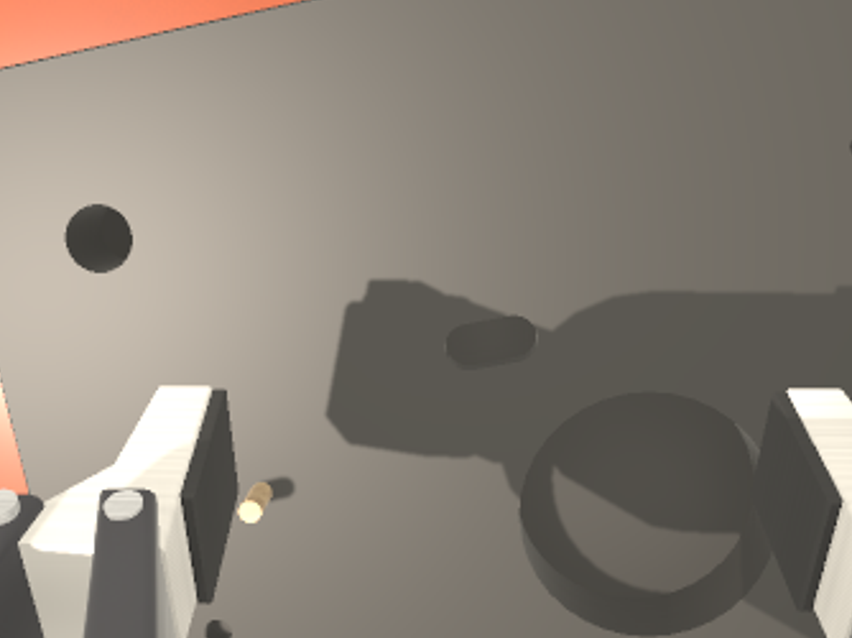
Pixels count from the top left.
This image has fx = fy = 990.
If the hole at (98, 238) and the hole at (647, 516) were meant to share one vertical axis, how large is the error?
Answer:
4.8 inches
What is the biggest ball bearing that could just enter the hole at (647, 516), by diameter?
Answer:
2.0 inches
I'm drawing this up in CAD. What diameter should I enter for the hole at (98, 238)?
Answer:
0.5 inches
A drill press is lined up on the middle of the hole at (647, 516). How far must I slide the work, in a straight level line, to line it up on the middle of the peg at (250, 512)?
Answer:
3.0 inches
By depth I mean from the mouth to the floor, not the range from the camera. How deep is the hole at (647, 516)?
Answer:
0.7 inches
